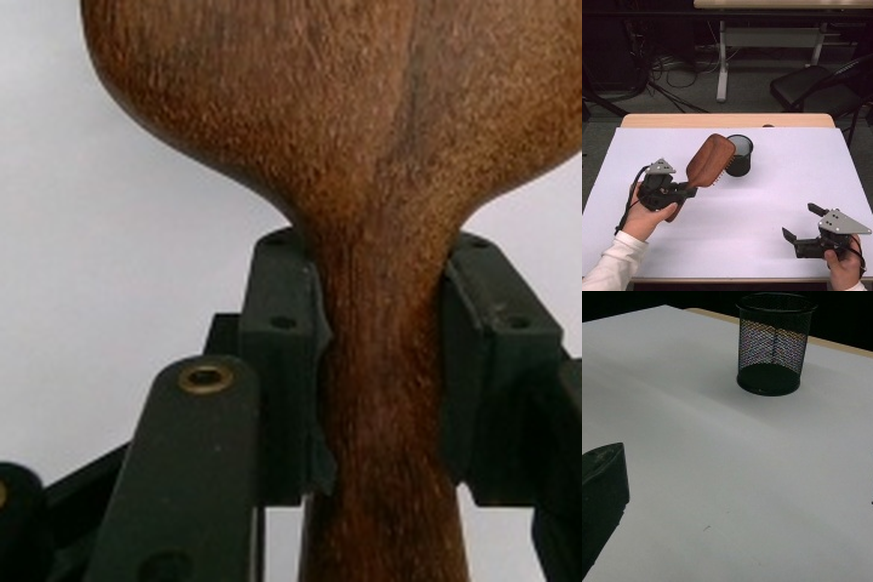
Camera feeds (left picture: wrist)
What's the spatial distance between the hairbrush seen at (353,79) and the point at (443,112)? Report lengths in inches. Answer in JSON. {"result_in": 0.5}
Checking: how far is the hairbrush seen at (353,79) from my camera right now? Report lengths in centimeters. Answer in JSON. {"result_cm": 7.7}
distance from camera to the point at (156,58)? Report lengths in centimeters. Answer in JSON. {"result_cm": 7.8}
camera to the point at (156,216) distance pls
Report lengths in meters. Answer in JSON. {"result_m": 0.257}
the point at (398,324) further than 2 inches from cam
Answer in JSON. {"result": true}
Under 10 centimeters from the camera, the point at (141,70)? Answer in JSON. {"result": true}
